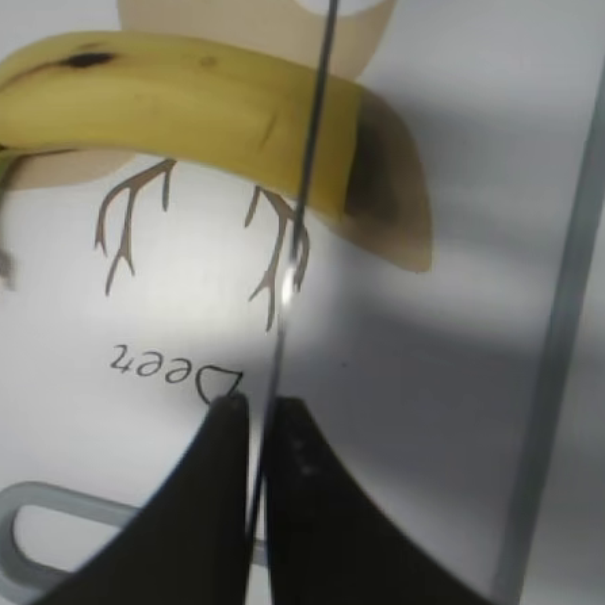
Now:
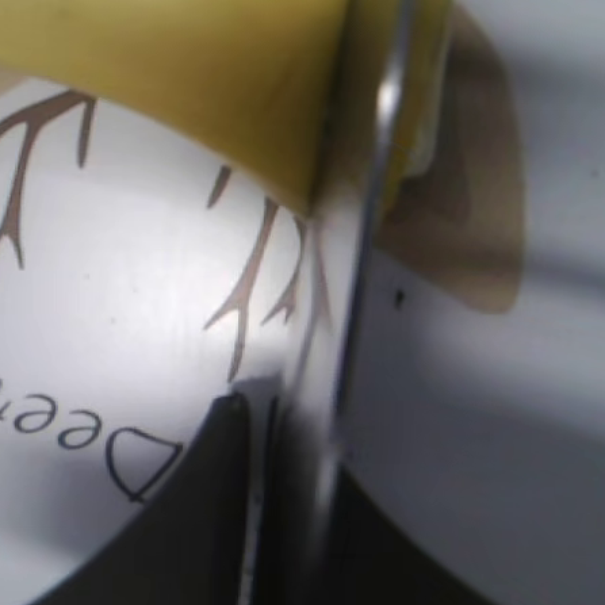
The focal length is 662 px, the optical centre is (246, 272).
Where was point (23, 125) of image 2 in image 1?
[127, 189]
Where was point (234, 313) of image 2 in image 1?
[266, 289]
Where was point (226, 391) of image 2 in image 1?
[265, 338]
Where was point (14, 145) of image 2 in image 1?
[122, 202]
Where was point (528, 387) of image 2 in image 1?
[444, 313]
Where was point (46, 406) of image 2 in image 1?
[156, 358]
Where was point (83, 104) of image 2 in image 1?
[163, 173]
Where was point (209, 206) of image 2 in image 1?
[246, 225]
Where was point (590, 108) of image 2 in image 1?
[460, 148]
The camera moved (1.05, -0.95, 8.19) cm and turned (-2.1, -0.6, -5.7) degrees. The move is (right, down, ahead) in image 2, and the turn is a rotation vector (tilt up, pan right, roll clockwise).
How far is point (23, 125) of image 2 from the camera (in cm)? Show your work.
Same point in image 1: (127, 189)
Lens distortion: small
Without the rotation = (127, 189) rotated by (2.1, 0.6, 5.7) degrees = (144, 153)
Shift in x = 144 - 23 = 121 px
Pixels from centre = 144 - 246 = -102 px
Depth = (focal length · move right - pixels from centre · move ahead) / shift = (662 · 1.05 - (-102) · 8.19) / 121 = (695.1 - (-835.38)) / 121 = 1530.48 / 121 = 12.6 cm
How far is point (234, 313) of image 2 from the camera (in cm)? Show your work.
Same point in image 1: (266, 289)
Lens distortion: small
Without the rotation = (266, 289) rotated by (2.1, 0.6, 5.7) degrees = (272, 267)
Shift in y = 267 - 313 = -46 px
Pixels from centre = 267 - 272 = -5 px
Depth = (focal length · move down - pixels from centre · move ahead) / shift = (662 · (-0.95) - (-5) · 8.19) / (-46) = (-628.9 - (-40.95)) / (-46) = -587.95 / (-46) = 12.8 cm
